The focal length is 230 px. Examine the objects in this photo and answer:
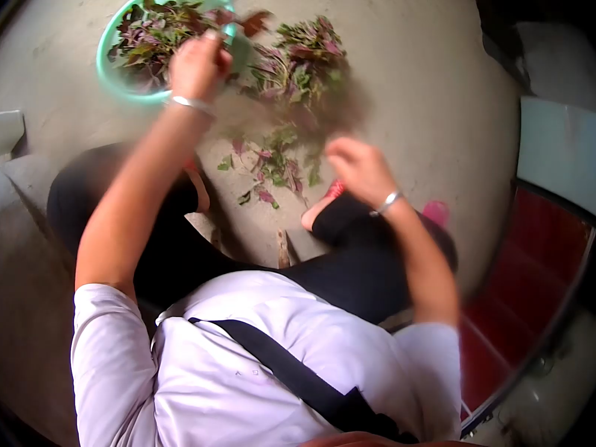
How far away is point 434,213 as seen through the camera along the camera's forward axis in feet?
2.82

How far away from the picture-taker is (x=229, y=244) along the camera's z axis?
26.85 inches

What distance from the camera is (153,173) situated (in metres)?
0.17

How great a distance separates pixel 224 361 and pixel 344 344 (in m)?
0.11

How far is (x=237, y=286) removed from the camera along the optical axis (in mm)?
291

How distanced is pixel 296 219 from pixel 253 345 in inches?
21.49

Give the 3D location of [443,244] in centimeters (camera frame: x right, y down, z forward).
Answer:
(67.9, 9.8, 90.5)

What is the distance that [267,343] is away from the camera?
189 millimetres

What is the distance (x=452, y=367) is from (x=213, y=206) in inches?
25.35

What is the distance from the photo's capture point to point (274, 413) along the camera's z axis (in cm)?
11.8

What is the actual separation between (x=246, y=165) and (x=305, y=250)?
0.34 meters

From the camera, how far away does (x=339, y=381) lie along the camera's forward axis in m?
0.16

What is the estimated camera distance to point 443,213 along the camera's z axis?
878 mm

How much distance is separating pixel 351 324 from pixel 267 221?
49.8 centimetres

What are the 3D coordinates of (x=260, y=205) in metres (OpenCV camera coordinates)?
(-0.110, -0.053, 0.658)

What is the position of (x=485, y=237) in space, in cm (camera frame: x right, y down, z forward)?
(109.5, 8.2, 100.3)

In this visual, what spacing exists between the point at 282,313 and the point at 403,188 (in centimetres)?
72.3

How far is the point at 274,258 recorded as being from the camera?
73.6 centimetres
